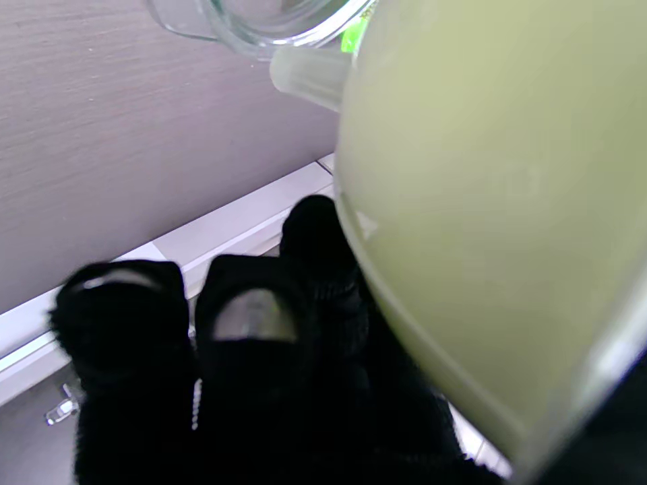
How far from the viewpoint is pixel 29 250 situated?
33.8 centimetres

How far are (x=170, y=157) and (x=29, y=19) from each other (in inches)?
7.56

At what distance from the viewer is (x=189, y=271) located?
48.7 centimetres

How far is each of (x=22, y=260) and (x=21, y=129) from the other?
16.7 centimetres

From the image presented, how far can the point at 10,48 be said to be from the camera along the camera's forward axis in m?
0.194

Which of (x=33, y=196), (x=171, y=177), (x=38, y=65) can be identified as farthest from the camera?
(x=171, y=177)

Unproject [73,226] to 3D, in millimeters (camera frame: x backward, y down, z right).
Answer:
(-356, -16, -255)

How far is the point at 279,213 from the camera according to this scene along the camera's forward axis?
0.590 metres

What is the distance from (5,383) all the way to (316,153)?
0.551 metres

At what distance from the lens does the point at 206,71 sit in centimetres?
31.7

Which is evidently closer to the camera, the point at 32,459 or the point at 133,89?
the point at 133,89

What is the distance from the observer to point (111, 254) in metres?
0.454

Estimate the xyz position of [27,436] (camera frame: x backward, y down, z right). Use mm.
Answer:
(-343, 193, -293)

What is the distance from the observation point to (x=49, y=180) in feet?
0.944

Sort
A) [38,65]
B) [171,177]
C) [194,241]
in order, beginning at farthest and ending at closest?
[194,241]
[171,177]
[38,65]

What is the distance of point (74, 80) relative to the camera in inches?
9.27

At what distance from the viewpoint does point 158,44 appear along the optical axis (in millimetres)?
261

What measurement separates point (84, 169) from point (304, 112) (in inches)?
11.82

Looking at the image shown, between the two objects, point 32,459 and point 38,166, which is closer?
point 38,166

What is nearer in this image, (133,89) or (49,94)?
(49,94)

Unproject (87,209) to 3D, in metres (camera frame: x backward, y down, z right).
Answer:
(-0.350, -0.033, -0.235)

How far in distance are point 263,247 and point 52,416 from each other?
0.317m

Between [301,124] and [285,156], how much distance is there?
0.223ft
